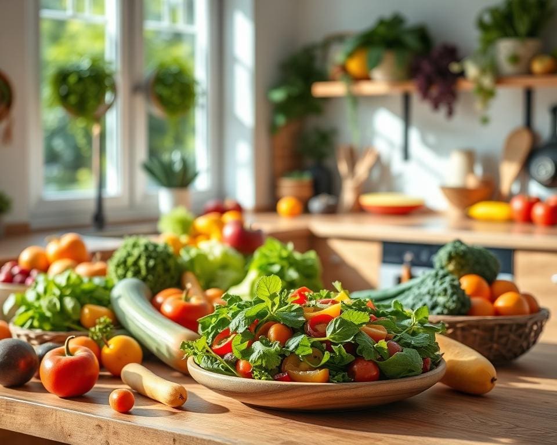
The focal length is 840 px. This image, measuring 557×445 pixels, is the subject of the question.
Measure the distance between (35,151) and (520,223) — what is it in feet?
7.10

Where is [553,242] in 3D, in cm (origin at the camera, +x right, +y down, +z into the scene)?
(104, 8, 318)

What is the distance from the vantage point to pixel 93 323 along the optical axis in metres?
1.61

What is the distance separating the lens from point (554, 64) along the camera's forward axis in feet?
12.6

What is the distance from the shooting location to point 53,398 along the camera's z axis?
1323 millimetres

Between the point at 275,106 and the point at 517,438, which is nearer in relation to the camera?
the point at 517,438

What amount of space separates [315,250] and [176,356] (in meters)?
2.37

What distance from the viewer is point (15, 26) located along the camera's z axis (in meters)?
3.36

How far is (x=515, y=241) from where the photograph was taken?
327 centimetres

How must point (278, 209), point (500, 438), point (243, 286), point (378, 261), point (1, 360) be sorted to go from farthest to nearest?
point (278, 209)
point (378, 261)
point (243, 286)
point (1, 360)
point (500, 438)

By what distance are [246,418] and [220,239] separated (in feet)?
5.61

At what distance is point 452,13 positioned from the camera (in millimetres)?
4262

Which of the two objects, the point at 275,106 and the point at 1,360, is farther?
the point at 275,106

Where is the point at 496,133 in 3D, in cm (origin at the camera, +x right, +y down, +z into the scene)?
(109, -44, 420)

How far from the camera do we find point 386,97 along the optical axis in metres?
4.52

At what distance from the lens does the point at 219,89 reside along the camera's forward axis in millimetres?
4570

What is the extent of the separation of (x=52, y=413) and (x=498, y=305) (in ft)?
2.75

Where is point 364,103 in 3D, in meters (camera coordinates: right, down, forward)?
(0.47, -0.65, 4.59)

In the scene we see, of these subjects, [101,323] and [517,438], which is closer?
[517,438]

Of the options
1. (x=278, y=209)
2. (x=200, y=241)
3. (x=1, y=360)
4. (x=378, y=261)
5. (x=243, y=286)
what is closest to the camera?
(x=1, y=360)

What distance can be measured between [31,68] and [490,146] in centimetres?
222

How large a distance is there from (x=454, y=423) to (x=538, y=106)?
3150mm

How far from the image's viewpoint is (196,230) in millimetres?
3182
